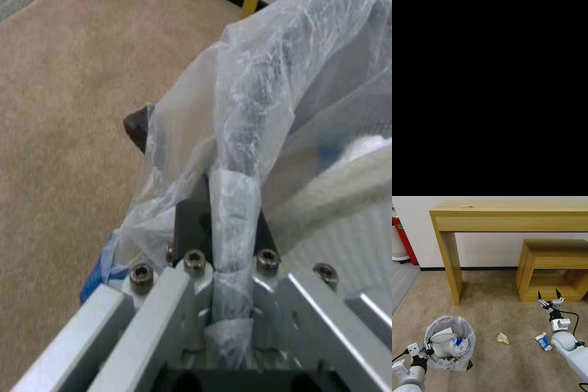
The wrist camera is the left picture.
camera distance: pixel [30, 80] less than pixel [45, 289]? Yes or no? no
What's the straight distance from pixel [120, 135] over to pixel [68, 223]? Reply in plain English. Pixel [120, 135] and pixel [68, 223] are 17.9cm apart.
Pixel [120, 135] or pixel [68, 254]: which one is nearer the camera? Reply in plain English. Of pixel [120, 135] and pixel [68, 254], the lower depth value goes to pixel [68, 254].
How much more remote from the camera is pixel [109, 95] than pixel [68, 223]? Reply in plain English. Relative to the camera, pixel [109, 95] is deeper than pixel [68, 223] by 17.2cm.
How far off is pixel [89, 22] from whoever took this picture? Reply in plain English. The picture puts pixel [89, 22] at a depth of 70.5cm.
